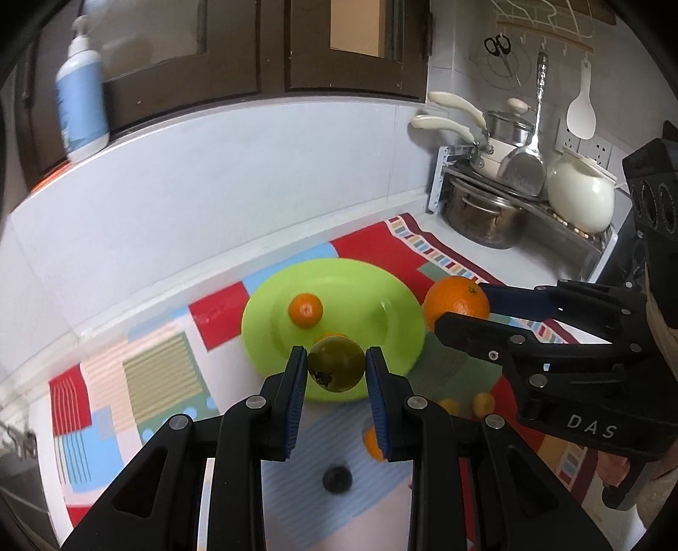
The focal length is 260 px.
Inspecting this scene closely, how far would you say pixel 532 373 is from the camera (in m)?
0.072

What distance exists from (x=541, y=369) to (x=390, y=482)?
185 millimetres

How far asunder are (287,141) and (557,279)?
568mm

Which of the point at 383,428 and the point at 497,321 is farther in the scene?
the point at 497,321

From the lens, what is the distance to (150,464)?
4.7 centimetres

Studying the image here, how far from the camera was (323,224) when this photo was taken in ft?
1.348

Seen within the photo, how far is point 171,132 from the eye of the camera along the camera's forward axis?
0.655 ft

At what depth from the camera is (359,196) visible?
1.434 ft

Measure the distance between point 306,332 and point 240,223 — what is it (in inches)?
6.66

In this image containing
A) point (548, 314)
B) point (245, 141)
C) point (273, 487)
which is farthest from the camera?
point (245, 141)

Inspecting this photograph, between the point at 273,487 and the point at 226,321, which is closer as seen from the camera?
the point at 273,487

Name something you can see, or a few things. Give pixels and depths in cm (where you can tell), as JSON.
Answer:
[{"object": "green plate", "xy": [394, 314], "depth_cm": 32.0}, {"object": "white kettle", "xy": [581, 199]}, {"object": "small orange", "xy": [305, 310], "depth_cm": 29.2}, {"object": "green fruit", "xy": [337, 363], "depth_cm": 11.4}]

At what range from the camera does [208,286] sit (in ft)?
1.066

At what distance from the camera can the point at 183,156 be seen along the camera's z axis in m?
0.226

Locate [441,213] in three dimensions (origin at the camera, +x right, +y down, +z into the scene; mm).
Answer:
(250, -175, 564)

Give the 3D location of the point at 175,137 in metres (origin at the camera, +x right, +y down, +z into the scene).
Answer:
(-0.173, -0.161, 0.206)

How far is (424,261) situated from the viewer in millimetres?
423

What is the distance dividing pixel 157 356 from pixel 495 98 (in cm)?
79.6
